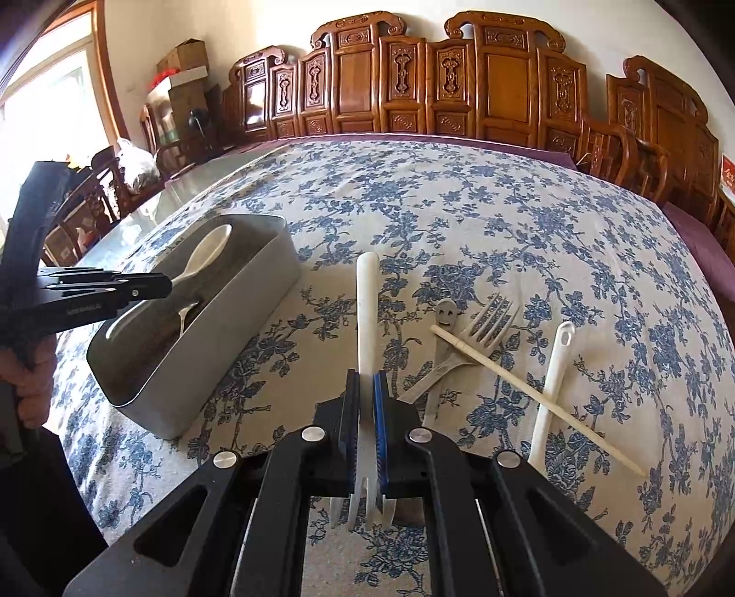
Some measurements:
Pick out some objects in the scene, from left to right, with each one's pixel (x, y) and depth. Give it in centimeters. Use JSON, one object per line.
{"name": "gray metal box", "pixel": [160, 368], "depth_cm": 13.6}
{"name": "carved wooden chair", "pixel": [171, 160], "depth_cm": 127.7}
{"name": "white spoon", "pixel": [211, 246], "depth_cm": 23.7}
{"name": "carved wooden chair", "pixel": [246, 110], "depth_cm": 137.4}
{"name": "white plastic handle utensil", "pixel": [367, 264], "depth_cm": 14.3}
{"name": "wooden chopstick", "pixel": [460, 345], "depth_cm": 18.2}
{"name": "silver fork", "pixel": [485, 332], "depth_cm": 19.2}
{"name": "white plastic handle utensil", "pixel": [561, 354], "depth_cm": 16.0}

